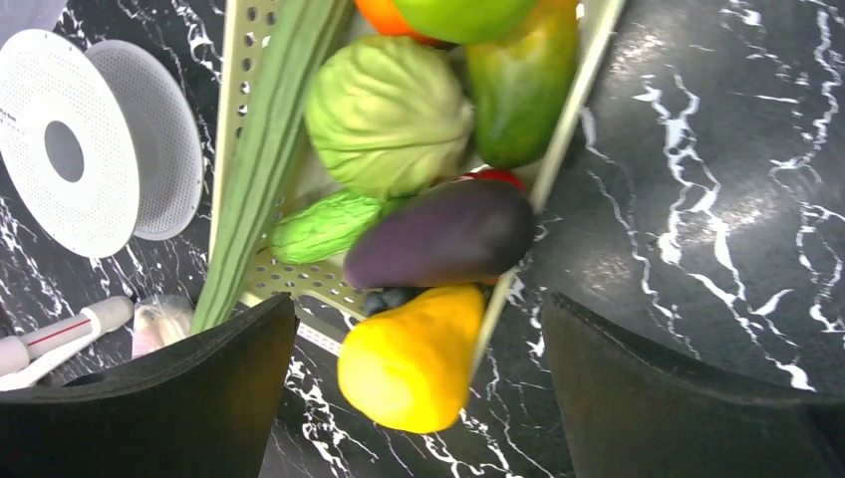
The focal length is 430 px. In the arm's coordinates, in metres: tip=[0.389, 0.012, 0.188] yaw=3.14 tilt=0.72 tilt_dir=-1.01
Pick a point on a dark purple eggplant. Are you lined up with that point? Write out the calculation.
Dark purple eggplant: pixel (452, 238)
Where the gripper would land if lowered straight down: (467, 255)
Error right in the picture: about -0.008 m
Error up in the picture: about 0.007 m
Picture right, in the arm's axes = (cos(yaw), sin(yaw)) = (cos(3.14), sin(3.14)) = (-1.000, 0.002)
Picture up, in the arm's axes = (-sin(yaw), cos(yaw)) = (-0.002, -1.000)
Move = error right * picture right + error up * picture up = -0.008 * (-1.000, 0.002) + 0.007 * (-0.002, -1.000) = (0.008, -0.007) m
Goal = tip + move = (0.389, 0.012) + (0.008, -0.007) = (0.397, 0.005) m
Distance to move = sqrt(0.008^2 + (-0.007)^2) = 0.011 m
Lined up (within 0.02 m)? 0.011 < 0.02, so yes
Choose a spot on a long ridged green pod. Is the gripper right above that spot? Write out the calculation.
Long ridged green pod: pixel (309, 30)
Where the gripper would land if lowered straight down: (467, 255)
Error right in the picture: about -0.124 m
Error up in the picture: about 0.113 m
Picture right, in the arm's axes = (cos(yaw), sin(yaw)) = (cos(3.14), sin(3.14)) = (-1.000, 0.002)
Picture up, in the arm's axes = (-sin(yaw), cos(yaw)) = (-0.002, -1.000)
Move = error right * picture right + error up * picture up = -0.124 * (-1.000, 0.002) + 0.113 * (-0.002, -1.000) = (0.124, -0.113) m
Goal = tip + move = (0.389, 0.012) + (0.124, -0.113) = (0.513, -0.101) m
Distance to move = sqrt(0.124^2 + (-0.113)^2) = 0.168 m
Lined up (within 0.02 m)? 0.168 >= 0.02, so no
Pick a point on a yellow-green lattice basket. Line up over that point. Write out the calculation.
Yellow-green lattice basket: pixel (315, 279)
Where the gripper would land if lowered straight down: (467, 255)
Error right in the picture: about -0.156 m
Error up in the picture: about -0.064 m
Picture right, in the arm's axes = (cos(yaw), sin(yaw)) = (cos(3.14), sin(3.14)) = (-1.000, 0.002)
Picture up, in the arm's axes = (-sin(yaw), cos(yaw)) = (-0.002, -1.000)
Move = error right * picture right + error up * picture up = -0.156 * (-1.000, 0.002) + (-0.064) * (-0.002, -1.000) = (0.156, 0.064) m
Goal = tip + move = (0.389, 0.012) + (0.156, 0.064) = (0.545, 0.076) m
Distance to move = sqrt(0.156^2 + 0.064^2) = 0.169 m
Lined up to begin with (within 0.02 m)? 0.169 >= 0.02, so no
